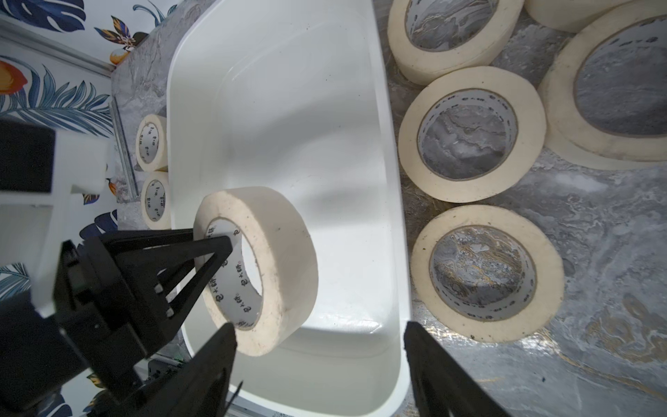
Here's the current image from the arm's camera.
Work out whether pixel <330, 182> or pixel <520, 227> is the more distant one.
pixel <330, 182>

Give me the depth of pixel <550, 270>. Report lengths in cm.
18.9

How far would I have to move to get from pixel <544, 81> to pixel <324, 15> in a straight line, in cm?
26.7

